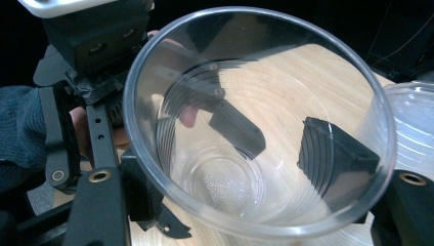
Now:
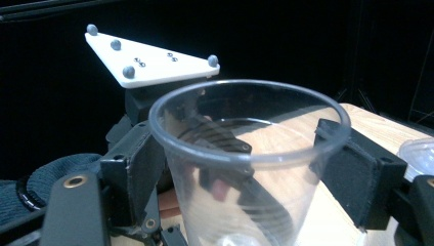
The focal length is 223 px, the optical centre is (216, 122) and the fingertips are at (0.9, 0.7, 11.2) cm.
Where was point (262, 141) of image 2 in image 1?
[230, 81]
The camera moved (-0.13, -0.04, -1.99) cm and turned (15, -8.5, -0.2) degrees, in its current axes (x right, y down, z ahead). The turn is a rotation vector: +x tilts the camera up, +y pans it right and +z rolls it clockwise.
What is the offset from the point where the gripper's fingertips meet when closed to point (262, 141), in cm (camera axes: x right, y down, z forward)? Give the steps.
In image 1: (230, 81)
Lens distortion: small
With the camera's turn undone = (230, 81) rotated by (-15, 8.5, 0.2) degrees = (264, 140)
Shift in x = 264 - 262 = 2 px, too small to triangulate
Depth by eye: about 11.6 cm
Right of the camera = (x - centre x) * depth / focal length = (262 - 216) * 11.6 / 223 = 2.4 cm
Down from the camera = (y - centre y) * depth / focal length = (141 - 122) * 11.6 / 223 = 1.0 cm
From the fingertips = (right, down, depth) - fingertips = (2.4, 1.0, 11.6) - (0.9, 0.7, 11.2) = (1.5, 0.3, 0.4) cm
Is that point where the fingertips would close? yes
